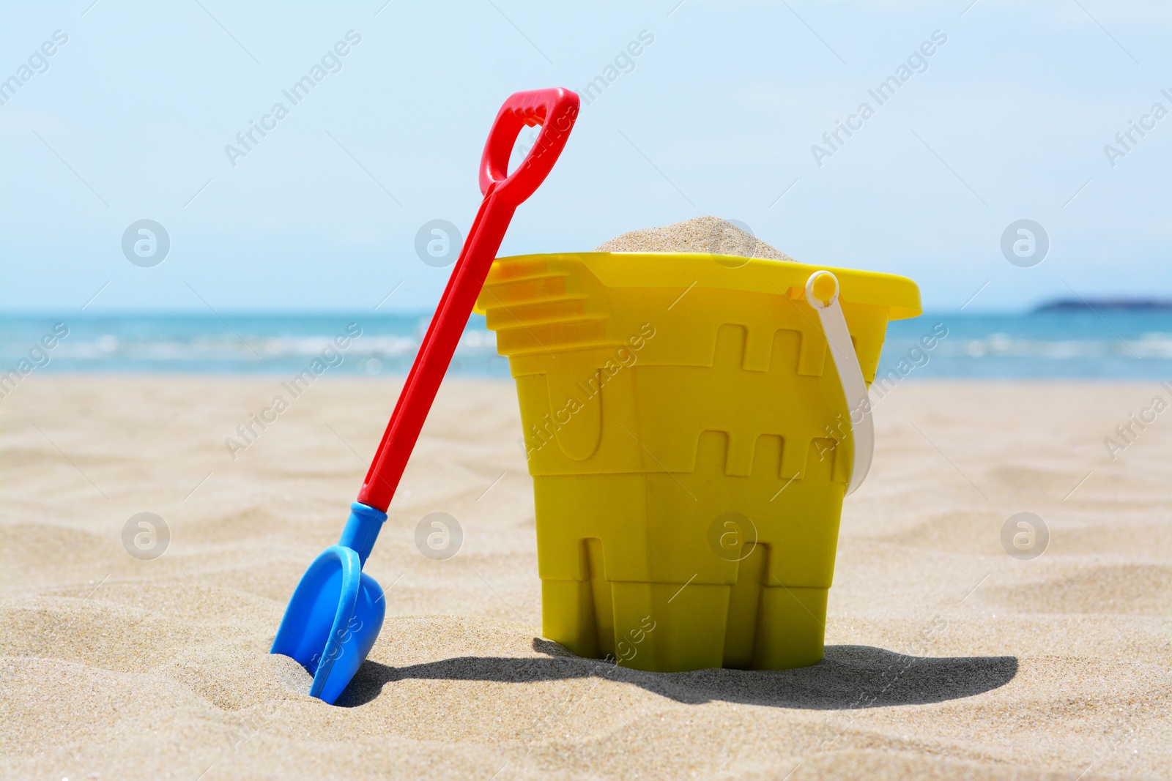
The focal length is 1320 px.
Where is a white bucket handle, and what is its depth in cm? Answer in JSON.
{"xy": [845, 374], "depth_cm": 64.4}
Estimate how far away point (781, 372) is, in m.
0.648
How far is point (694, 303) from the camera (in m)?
0.631
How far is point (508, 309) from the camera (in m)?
0.656
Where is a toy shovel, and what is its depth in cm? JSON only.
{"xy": [335, 575], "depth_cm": 66.0}
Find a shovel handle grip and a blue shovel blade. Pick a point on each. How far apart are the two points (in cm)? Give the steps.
Shovel handle grip: at (472, 271), depth ≈ 64.2 cm
Blue shovel blade: at (332, 621), depth ≈ 65.8 cm
Gap in the image plane ≈ 18.7 cm
Depth gap = 65.8 − 64.2 = 1.6 cm
Total distance = √(gap in the image plane² + depth gap²) = √(18.7² + 1.6²) = 18.8 cm
